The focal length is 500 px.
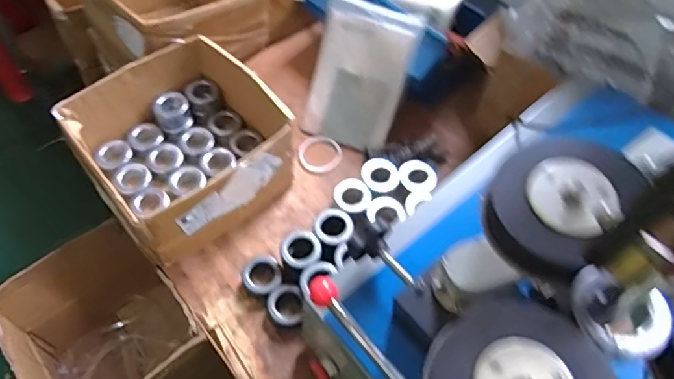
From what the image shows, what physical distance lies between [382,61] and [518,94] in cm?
25.9

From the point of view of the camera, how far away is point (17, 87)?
1.906 meters

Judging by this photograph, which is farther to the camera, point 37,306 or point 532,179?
point 37,306

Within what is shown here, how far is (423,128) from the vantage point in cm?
106.6

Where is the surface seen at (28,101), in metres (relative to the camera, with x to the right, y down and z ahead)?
(-1.228, -0.351, 1.899)

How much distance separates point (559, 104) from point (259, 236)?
0.547 meters

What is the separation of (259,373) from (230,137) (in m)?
0.459

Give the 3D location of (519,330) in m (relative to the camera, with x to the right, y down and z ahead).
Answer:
(0.145, 0.112, 0.418)

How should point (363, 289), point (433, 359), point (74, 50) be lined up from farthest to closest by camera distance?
point (74, 50), point (363, 289), point (433, 359)

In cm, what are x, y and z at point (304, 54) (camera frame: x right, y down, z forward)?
(-7.9, -31.8, 118.5)

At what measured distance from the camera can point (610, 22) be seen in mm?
844

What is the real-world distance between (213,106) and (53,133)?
1141 millimetres

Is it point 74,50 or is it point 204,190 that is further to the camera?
point 74,50

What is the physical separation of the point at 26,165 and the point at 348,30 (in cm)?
145.5

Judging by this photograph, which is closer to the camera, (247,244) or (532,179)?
(532,179)

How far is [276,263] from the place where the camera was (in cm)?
86.0

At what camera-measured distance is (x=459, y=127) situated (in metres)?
1.061

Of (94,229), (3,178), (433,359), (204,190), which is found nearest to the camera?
(433,359)

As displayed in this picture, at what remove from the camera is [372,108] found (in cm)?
100.3

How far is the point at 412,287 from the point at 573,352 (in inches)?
8.37

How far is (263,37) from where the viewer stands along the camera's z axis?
1.152 meters

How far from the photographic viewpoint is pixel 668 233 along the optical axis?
374 millimetres

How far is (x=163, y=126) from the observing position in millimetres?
996
